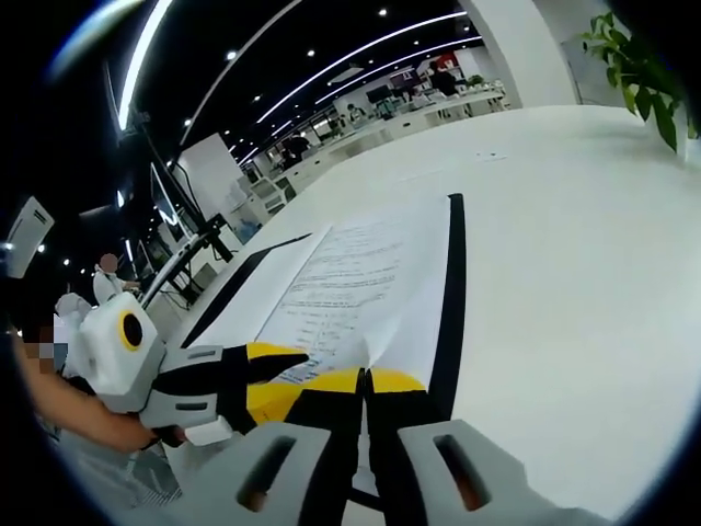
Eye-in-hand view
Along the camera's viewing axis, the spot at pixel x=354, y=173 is sixty-seven centimetres out.
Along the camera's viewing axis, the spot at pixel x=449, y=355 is thirteen centimetres out.
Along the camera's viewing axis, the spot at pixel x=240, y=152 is four hundred eighty centimetres out.
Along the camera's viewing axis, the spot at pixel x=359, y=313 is eighteen centimetres out.
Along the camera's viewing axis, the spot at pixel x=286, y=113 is four hundred eighty-four centimetres out.
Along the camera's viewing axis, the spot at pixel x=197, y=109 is two hundred thirty-four centimetres out.
